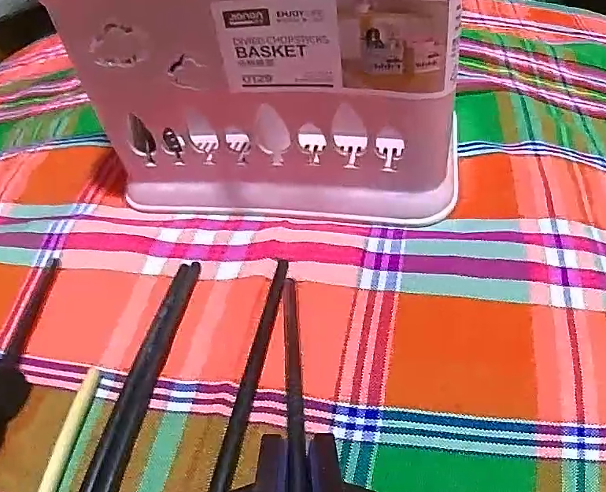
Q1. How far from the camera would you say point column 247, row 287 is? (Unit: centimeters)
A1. 17 cm

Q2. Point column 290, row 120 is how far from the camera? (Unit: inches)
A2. 7 in

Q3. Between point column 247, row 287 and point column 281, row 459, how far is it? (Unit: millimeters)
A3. 75 mm

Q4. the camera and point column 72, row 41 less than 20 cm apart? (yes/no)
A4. Yes

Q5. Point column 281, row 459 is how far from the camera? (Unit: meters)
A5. 0.10 m

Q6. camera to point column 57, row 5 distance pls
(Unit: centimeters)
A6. 14 cm

